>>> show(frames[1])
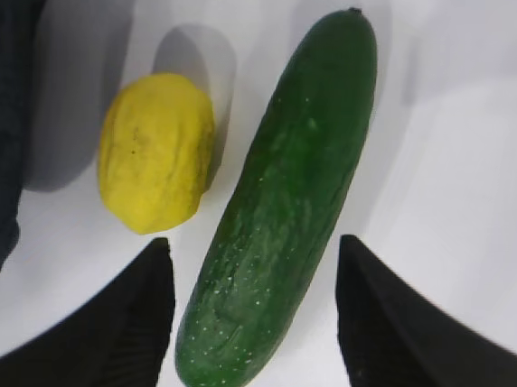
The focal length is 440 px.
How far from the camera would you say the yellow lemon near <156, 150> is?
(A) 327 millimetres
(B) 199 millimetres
B
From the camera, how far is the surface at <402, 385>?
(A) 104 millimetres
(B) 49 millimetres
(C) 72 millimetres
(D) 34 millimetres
C
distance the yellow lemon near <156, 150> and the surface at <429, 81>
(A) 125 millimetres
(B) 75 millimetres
A
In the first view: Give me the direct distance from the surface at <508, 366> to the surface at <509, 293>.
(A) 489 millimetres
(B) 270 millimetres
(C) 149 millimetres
C
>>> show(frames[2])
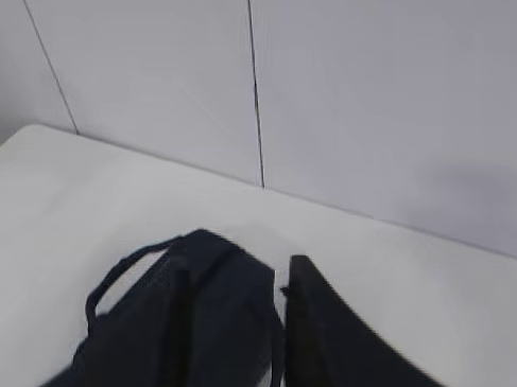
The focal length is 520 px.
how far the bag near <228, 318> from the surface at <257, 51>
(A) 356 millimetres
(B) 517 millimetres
A
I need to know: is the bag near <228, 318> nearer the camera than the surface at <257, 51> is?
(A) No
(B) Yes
B
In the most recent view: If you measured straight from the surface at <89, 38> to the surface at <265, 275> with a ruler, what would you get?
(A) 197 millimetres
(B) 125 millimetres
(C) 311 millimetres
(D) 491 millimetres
D
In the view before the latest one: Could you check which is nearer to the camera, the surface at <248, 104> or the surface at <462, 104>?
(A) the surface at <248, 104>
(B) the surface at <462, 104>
B
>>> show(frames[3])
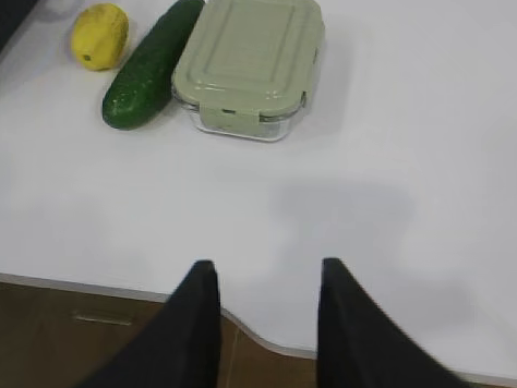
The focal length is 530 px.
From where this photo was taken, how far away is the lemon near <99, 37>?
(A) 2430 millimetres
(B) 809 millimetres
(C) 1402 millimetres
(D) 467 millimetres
D
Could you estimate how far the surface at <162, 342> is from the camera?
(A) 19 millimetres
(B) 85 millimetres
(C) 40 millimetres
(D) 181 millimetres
B
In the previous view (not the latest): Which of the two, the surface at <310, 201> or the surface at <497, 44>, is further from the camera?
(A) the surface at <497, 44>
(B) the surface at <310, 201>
B
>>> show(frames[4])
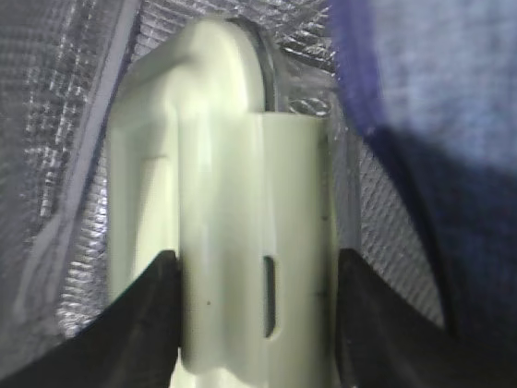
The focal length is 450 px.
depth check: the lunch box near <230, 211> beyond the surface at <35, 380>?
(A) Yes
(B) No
A
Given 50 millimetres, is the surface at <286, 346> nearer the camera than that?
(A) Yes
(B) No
B
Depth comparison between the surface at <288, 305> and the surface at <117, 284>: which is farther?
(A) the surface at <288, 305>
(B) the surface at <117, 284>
B
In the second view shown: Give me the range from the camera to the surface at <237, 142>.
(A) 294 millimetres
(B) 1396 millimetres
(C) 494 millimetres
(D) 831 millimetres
D
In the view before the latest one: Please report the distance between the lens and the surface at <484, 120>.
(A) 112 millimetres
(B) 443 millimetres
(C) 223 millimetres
B
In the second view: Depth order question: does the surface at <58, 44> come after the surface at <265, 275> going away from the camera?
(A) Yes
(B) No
A
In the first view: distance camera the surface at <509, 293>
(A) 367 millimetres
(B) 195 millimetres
B
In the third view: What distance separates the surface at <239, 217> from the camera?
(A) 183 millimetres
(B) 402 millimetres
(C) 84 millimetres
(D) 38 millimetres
B
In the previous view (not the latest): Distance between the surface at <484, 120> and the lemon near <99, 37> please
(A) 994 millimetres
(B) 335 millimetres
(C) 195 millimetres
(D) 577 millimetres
B
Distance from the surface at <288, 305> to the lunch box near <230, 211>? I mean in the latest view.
23 millimetres
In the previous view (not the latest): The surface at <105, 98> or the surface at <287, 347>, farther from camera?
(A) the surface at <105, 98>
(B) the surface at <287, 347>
A
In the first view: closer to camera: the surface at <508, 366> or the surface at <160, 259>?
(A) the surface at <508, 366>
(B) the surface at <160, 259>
A
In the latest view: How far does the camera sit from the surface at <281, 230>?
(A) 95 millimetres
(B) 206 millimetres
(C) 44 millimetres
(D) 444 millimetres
A
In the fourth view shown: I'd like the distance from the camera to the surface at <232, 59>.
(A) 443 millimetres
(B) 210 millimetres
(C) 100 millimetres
C
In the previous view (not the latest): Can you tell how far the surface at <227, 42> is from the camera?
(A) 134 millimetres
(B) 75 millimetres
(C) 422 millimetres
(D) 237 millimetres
C
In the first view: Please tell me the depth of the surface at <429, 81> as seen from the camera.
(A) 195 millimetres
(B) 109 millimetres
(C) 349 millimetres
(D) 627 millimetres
A
